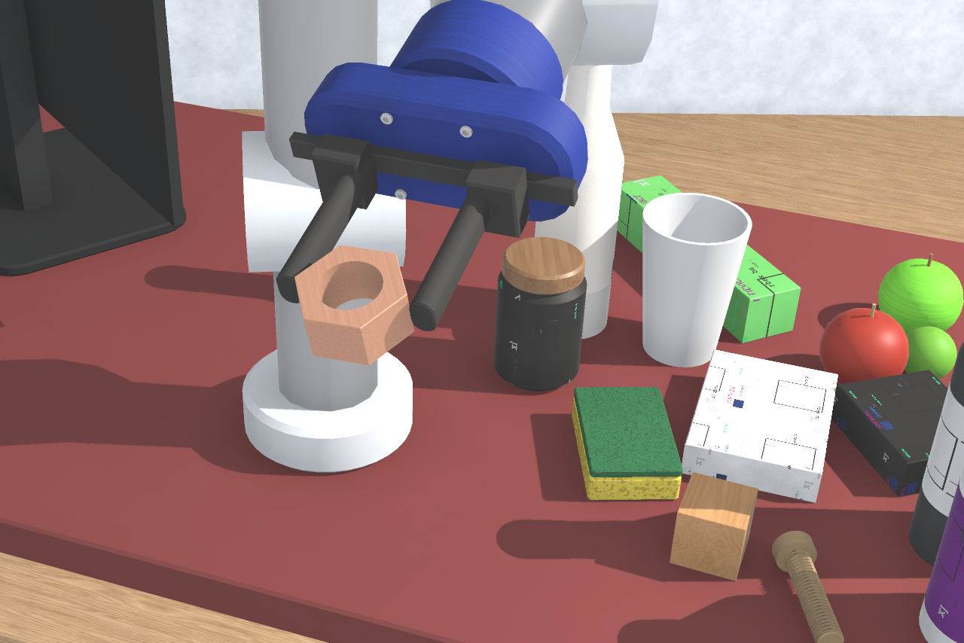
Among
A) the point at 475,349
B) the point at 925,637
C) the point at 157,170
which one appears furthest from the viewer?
the point at 475,349

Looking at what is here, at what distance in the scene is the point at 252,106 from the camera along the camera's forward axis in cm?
331.7

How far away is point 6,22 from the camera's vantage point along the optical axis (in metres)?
1.055

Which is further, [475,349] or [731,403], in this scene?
[475,349]

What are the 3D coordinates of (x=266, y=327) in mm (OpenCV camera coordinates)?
(-162, 4, 1026)

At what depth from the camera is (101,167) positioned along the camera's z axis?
1211mm

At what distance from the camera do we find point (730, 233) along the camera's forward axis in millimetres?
991

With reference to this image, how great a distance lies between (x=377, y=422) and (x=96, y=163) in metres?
0.482

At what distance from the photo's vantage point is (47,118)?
1.313 m

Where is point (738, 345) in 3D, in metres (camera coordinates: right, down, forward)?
(0.193, 0.018, 1.031)

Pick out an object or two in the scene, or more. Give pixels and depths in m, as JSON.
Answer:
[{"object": "nut", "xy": [358, 325], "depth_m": 0.486}, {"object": "jar", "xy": [540, 313], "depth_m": 0.928}]

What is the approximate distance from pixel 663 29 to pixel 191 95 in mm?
1145

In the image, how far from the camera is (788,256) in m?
1.148

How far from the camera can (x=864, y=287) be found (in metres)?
1.109

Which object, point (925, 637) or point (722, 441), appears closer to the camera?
point (925, 637)

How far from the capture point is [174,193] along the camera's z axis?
3.070 feet

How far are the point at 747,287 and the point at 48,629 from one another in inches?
49.10

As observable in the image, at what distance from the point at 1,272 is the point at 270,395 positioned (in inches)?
12.08
